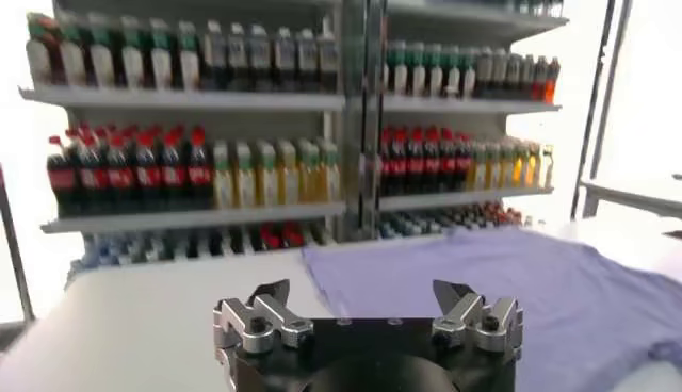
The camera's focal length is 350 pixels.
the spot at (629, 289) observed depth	48 cm.
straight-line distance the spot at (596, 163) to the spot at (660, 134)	116 cm.
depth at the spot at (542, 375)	33 cm.
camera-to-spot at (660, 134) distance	211 cm.
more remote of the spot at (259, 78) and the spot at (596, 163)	The spot at (596, 163).
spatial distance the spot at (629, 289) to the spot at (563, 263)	8 cm.
